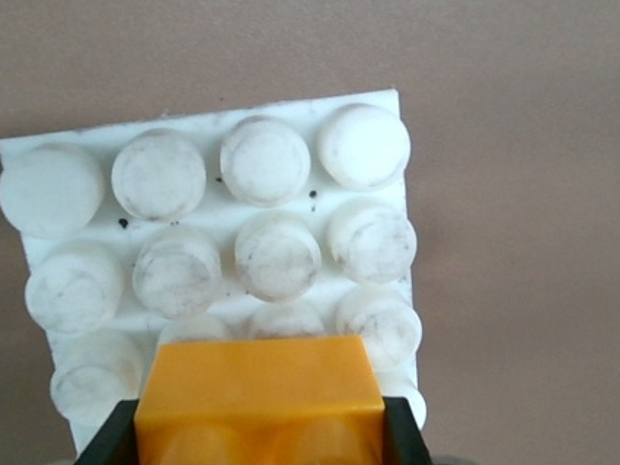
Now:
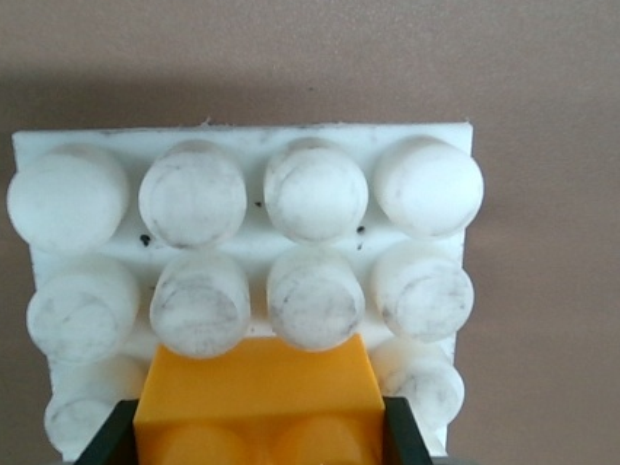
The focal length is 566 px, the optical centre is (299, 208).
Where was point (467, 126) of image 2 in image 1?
[393, 91]
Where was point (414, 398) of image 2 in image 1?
[376, 335]
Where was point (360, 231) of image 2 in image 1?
[312, 194]
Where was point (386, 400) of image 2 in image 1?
on the gripper
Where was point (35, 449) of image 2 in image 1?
[48, 432]
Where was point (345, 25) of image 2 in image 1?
[274, 20]
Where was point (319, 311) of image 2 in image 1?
[280, 270]
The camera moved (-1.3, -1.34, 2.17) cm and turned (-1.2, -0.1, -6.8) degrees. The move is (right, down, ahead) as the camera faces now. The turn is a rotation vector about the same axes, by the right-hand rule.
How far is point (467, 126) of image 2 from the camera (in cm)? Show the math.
Match in image 1: (393, 91)
Lens distortion: small
Corrected for the turn = (393, 91) rotated by (1.2, 0.1, 6.8) degrees = (408, 91)
Disparity in x = 408 − 467 = -59 px
Pixels from centre = 408 − 299 = 109 px
Depth = (focal length × move right − pixels from centre × move ahead) ÷ disparity = (566 × (-1.3) − 109 × 2.17) ÷ (-59) = (-735.8 − 236.53) ÷ (-59) = -972.33 ÷ (-59) = 16.5 cm
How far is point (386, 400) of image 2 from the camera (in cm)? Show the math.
Match in image 1: it moves with the camera, so can't triangulate
Depth ≈ 15.3 cm
